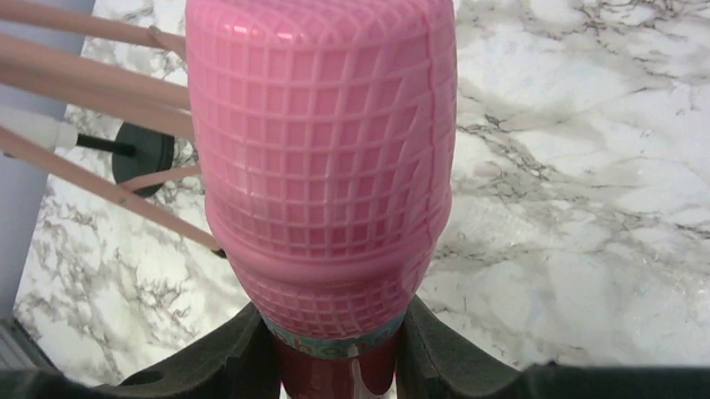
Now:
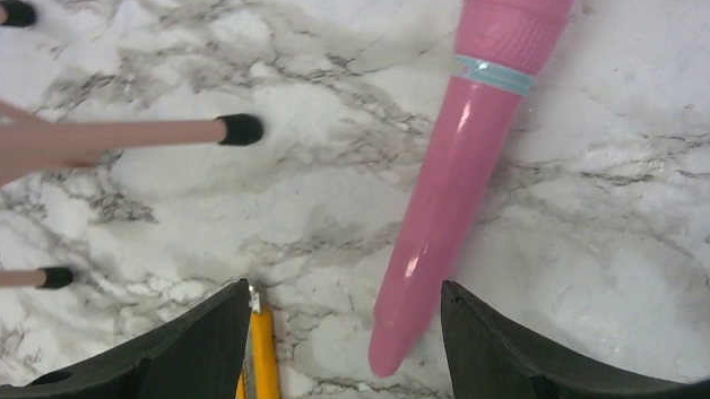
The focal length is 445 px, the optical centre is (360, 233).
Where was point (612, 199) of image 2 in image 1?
[700, 248]
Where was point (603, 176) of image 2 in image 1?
[694, 230]
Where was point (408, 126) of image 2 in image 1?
[539, 173]
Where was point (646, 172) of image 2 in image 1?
out of view
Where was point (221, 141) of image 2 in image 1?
hidden
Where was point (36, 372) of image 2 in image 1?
[179, 325]
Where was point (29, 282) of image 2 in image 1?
[212, 244]
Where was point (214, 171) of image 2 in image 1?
hidden
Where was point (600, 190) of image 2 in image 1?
[691, 240]
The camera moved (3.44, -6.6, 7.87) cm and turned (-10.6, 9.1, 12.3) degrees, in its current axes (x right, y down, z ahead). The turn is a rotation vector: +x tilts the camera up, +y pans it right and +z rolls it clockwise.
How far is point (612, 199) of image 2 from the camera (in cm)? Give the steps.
Match in image 1: (700, 248)
Lens distortion: small
Without the rotation = (700, 248) rotated by (10.6, -9.1, -12.3) degrees = (594, 108)
Parallax in y = 108 - 199 = -91 px
Pixels from centre = 108 - 233 = -125 px
Depth = (focal length × move down - pixels from centre × move ahead) / parallax = (445 × (-6.6) - (-125) × 7.87) / (-91) = (-2937 - (-983.75)) / (-91) = -1953.25 / (-91) = 21.5 cm
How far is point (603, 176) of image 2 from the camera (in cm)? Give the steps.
Match in image 1: (694, 230)
Lens distortion: small
Without the rotation = (694, 230) rotated by (10.6, -9.1, -12.3) degrees = (587, 92)
Parallax in y = 92 - 176 = -84 px
Pixels from centre = 92 - 233 = -141 px
Depth = (focal length × move down - pixels from centre × move ahead) / parallax = (445 × (-6.6) - (-141) × 7.87) / (-84) = (-2937 - (-1109.67)) / (-84) = -1827.33 / (-84) = 21.8 cm
